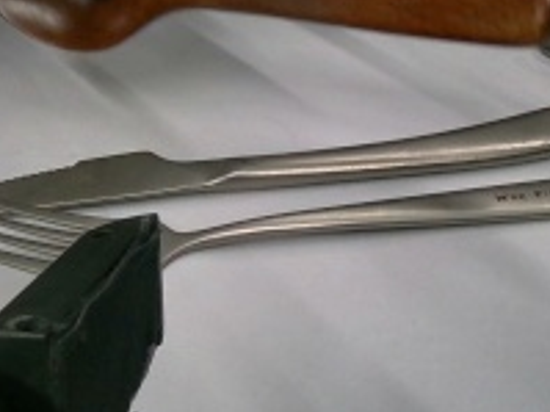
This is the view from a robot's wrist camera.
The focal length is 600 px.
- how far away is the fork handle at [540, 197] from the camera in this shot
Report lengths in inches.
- ~6.6 inches.
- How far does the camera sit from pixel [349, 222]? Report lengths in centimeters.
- ~17.3 centimeters.
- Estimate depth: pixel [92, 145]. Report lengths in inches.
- ~8.5 inches.
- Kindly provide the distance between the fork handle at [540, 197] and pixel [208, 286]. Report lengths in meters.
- ~0.097 meters.
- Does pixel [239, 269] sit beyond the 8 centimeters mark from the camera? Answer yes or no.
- Yes.
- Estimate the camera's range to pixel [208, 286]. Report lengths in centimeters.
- ~16.9 centimeters.
